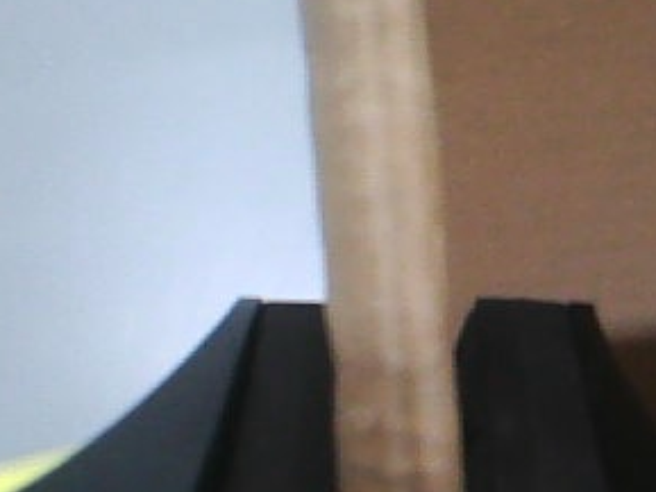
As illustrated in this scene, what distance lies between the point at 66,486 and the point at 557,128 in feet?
0.81

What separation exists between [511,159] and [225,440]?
231 mm

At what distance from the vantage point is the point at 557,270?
0.995ft

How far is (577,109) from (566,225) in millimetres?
32

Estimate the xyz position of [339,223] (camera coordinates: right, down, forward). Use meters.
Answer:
(0.001, -0.002, 0.085)

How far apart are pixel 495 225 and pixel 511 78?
0.137 ft

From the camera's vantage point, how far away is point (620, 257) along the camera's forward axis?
0.31 m

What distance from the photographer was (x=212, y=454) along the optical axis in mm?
86

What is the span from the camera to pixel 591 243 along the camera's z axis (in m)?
0.31

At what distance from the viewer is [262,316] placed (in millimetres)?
112

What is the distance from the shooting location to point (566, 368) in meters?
0.10

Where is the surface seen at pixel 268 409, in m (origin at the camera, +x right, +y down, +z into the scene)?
(-0.005, 0.014, 0.097)

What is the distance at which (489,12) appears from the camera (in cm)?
30.9

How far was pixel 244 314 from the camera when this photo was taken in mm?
112

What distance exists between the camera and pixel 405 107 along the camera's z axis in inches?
3.29

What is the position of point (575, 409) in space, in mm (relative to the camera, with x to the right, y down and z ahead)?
(21, 14, 94)
